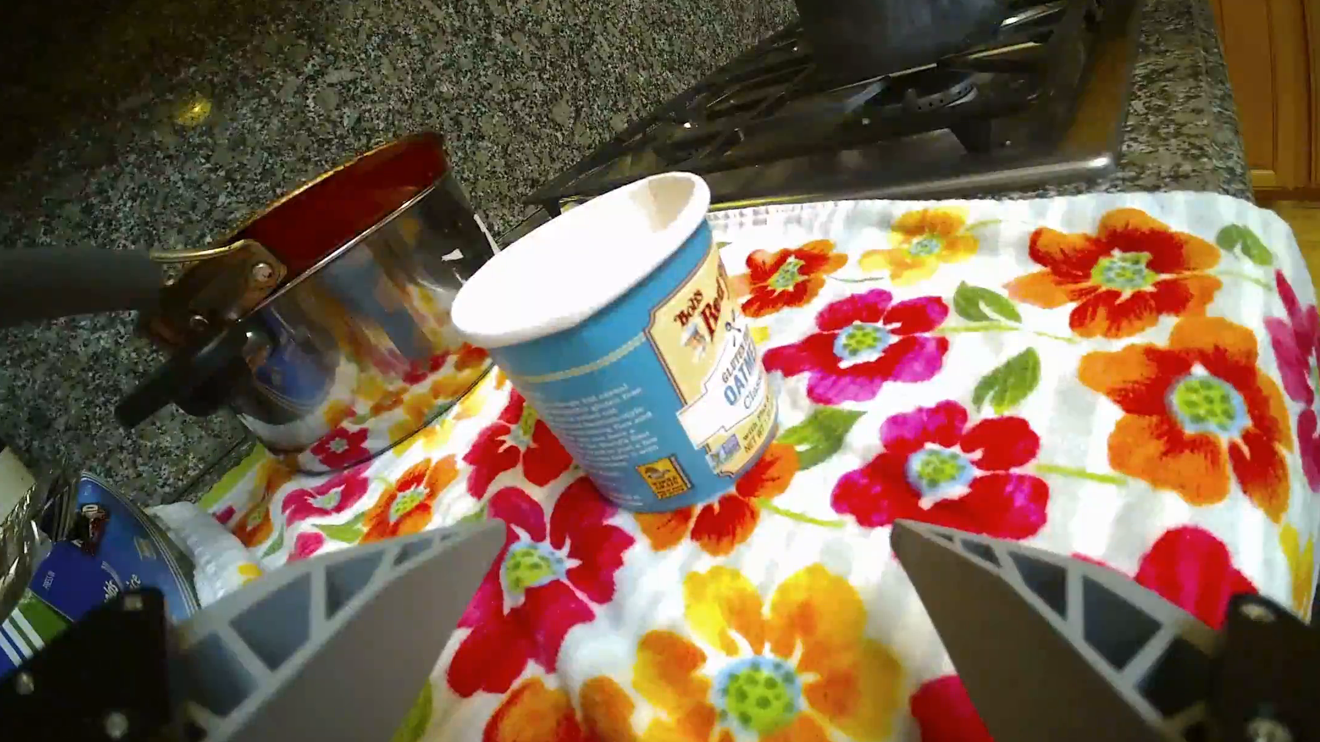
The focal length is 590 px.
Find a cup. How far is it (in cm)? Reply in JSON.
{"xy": [606, 313], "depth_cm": 14.5}
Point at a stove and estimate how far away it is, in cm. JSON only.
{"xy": [1024, 111], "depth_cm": 27.6}
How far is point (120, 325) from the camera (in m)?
0.396
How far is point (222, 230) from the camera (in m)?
0.447
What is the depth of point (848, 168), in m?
0.350
